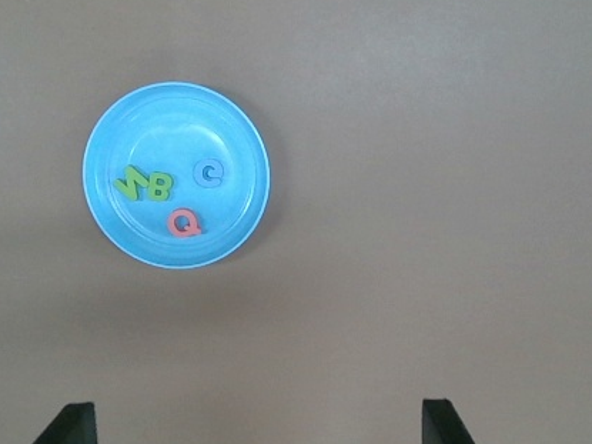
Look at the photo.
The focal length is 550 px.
farther target (point (448, 410), point (450, 323)): point (450, 323)
point (23, 390) depth value (centimeters): 65.3
point (10, 54) depth estimate (centimeters): 58.6
point (227, 10) depth estimate (centimeters): 57.7
viewer distance to point (164, 53) (centimeters): 58.5
distance from camera to point (298, 52) (centimeters): 58.4
